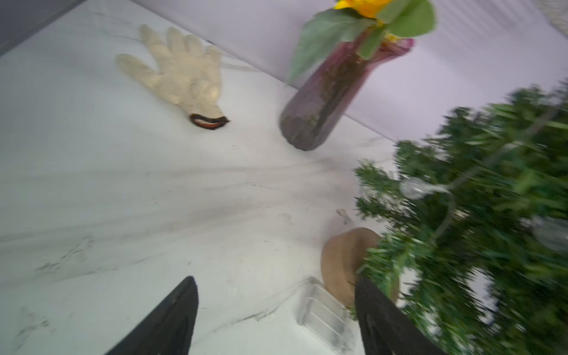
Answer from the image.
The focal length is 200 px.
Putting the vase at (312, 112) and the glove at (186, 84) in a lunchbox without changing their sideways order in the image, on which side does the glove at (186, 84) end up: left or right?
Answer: left
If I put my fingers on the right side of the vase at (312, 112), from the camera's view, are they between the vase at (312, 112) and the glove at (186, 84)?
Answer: no
